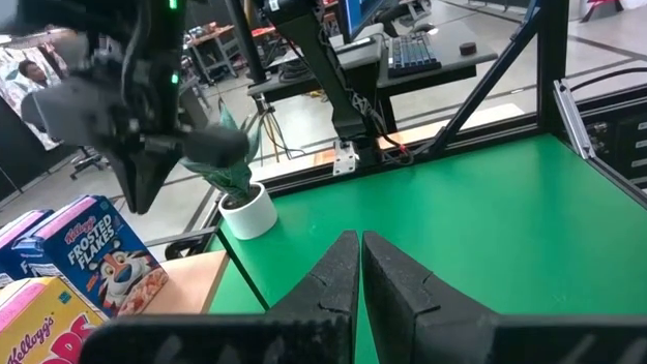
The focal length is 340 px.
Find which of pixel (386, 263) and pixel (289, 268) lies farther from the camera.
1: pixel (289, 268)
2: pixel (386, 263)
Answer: 1
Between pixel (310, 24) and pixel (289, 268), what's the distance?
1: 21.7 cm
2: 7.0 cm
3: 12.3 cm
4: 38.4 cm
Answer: 4
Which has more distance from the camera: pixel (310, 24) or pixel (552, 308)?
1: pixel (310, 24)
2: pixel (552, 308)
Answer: 1
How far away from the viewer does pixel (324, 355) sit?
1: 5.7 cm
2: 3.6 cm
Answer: 2
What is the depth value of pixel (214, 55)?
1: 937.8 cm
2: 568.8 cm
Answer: 2
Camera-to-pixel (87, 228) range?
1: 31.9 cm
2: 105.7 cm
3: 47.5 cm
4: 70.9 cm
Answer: 1
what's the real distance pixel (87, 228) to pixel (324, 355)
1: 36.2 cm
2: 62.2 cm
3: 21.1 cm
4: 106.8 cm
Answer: 1
